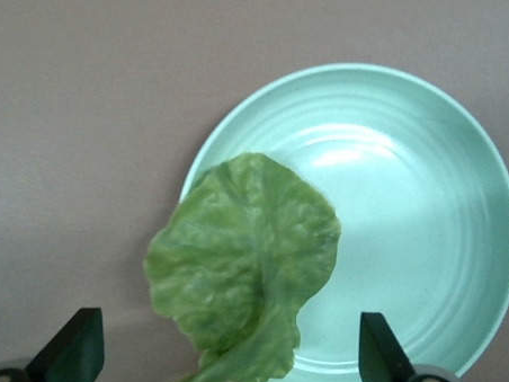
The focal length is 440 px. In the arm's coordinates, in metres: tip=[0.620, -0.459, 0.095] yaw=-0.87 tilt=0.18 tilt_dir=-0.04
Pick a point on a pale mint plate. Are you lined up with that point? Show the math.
Pale mint plate: at (411, 174)
Going straight down, the gripper lands at: (225, 295)
Offset right in the picture ≈ 0.116 m
Offset up in the picture ≈ 0.060 m
Picture right, in the arm's axes = (cos(yaw), sin(yaw)) = (cos(-0.87), sin(-0.87)) = (0.645, -0.764)
Picture up, in the arm's axes = (-sin(yaw), cos(yaw)) = (0.764, 0.645)
Move = offset right * picture right + offset up * picture up = 0.116 * (0.645, -0.764) + 0.060 * (0.764, 0.645) = (0.121, -0.050) m
Goal = tip + move = (0.620, -0.459) + (0.121, -0.050) = (0.741, -0.509) m
Distance to move = sqrt(0.121^2 + (-0.050)^2) = 0.131 m
Lined up (within 0.02 m)? 0.131 >= 0.02, so no
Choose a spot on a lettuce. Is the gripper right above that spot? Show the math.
Lettuce: at (244, 251)
Going straight down, the gripper lands at: (225, 295)
Offset right in the picture ≈ 0.010 m
Offset up in the picture ≈ 0.020 m
Picture right, in the arm's axes = (cos(yaw), sin(yaw)) = (cos(-0.87), sin(-0.87)) = (0.645, -0.764)
Picture up, in the arm's axes = (-sin(yaw), cos(yaw)) = (0.764, 0.645)
Move = offset right * picture right + offset up * picture up = 0.010 * (0.645, -0.764) + 0.020 * (0.764, 0.645) = (0.022, 0.005) m
Goal = tip + move = (0.620, -0.459) + (0.022, 0.005) = (0.642, -0.454) m
Distance to move = sqrt(0.022^2 + 0.005^2) = 0.023 m
Lined up (within 0.02 m)? 0.023 >= 0.02, so no
